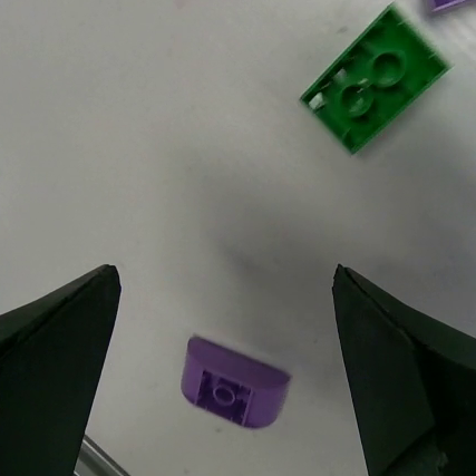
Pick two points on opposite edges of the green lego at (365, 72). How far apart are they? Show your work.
Real size ~ 3.1 cm
Edges: (345, 51), (401, 110)
Size in pixels = sqrt((401 - 345)**2 + (110 - 51)**2) = 81 px
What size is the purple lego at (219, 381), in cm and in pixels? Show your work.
Real size ~ 5.9 cm
Edges: (185, 367), (281, 406)
Size in pixels = sqrt((281 - 185)**2 + (406 - 367)**2) = 104 px
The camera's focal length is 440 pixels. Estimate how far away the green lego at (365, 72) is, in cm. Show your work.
Distance from the camera = focal length * real size / size in pixels = 440 * 3.1 / 81 = 16.8 cm
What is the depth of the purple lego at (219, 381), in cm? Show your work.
Distance from the camera = focal length * real size / size in pixels = 440 * 5.9 / 104 = 25.0 cm
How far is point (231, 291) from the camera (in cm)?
24.6
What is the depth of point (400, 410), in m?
0.087
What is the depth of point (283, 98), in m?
0.199
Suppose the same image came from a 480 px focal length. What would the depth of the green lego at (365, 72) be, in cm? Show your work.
Distance from the camera = focal length * real size / size in pixels = 480 * 3.1 / 81 = 18.4 cm
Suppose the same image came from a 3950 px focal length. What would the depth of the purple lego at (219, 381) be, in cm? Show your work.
Distance from the camera = focal length * real size / size in pixels = 3950 * 5.9 / 104 = 224.1 cm
